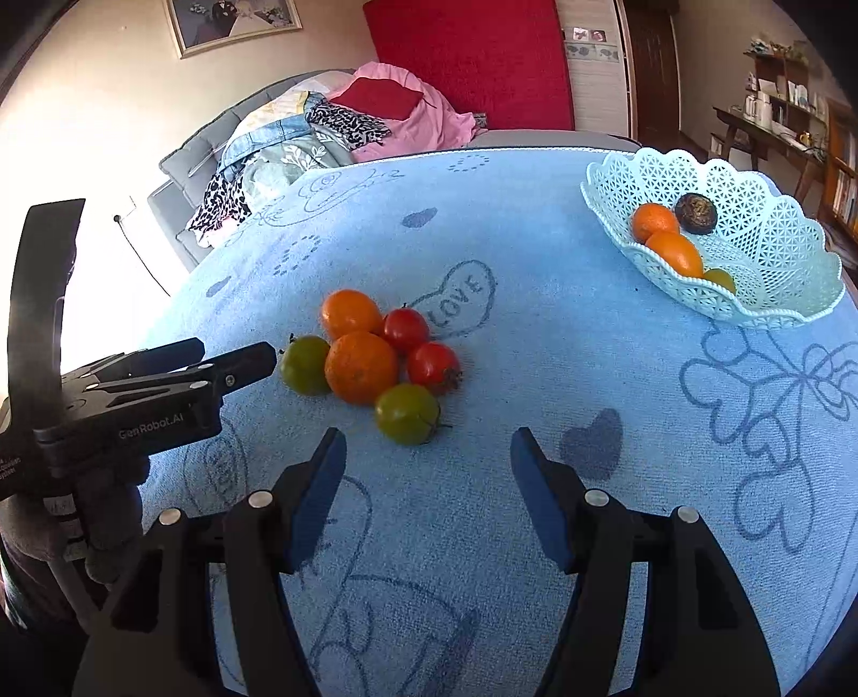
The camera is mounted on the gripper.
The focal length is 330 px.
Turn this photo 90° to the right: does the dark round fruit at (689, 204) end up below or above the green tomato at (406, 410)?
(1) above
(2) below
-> (2) below
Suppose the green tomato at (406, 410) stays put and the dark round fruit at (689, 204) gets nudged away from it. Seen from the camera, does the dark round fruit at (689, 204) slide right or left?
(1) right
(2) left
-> (1) right
